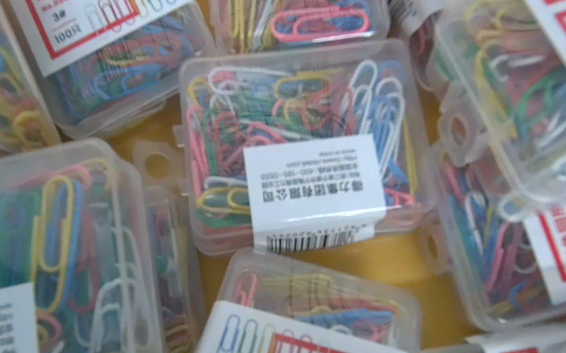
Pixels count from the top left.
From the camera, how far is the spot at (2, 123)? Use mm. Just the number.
98
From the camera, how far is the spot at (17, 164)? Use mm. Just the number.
93
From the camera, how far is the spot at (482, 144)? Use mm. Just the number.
103
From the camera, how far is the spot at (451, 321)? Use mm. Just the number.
124
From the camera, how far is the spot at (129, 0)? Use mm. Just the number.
130
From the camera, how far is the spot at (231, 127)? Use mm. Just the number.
120
